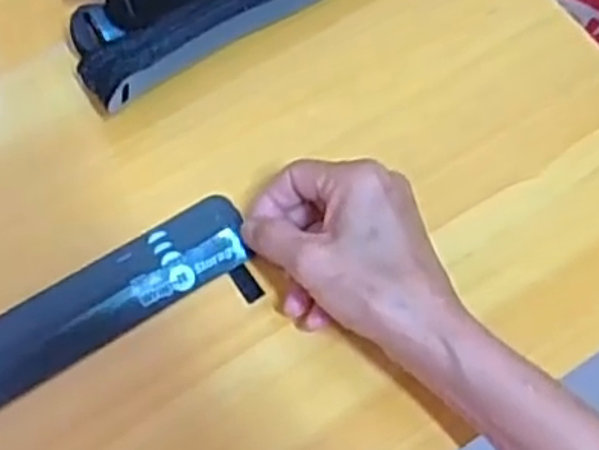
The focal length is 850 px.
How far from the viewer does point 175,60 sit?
445mm

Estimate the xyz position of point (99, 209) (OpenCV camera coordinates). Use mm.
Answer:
(-104, -8, 433)

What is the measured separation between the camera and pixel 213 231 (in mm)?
434

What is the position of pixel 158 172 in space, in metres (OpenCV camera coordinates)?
(-0.076, -0.028, 0.451)

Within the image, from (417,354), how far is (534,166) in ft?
0.55

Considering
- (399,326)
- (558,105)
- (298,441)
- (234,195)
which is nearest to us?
(399,326)

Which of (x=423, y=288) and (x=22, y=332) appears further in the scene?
(x=22, y=332)

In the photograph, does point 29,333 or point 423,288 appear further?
point 29,333

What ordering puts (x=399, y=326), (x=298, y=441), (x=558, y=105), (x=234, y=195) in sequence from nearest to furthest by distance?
(x=399, y=326), (x=298, y=441), (x=234, y=195), (x=558, y=105)

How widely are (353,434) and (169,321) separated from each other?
0.10m

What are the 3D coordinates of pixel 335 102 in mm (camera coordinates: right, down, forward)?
(19, -68, 480)

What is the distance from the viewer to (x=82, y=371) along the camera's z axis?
0.41 m

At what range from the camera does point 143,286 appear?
0.42 meters

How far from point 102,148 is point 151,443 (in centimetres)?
15.8

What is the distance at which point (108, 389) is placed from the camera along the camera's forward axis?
411mm

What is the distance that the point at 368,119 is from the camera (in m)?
0.48

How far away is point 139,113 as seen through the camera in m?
0.47

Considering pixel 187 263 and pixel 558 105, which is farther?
pixel 558 105

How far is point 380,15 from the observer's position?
19.97 inches

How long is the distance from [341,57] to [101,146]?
0.15 metres

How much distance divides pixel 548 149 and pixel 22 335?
300mm

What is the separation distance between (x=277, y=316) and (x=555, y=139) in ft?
0.62

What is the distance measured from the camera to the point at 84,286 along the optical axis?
16.57 inches
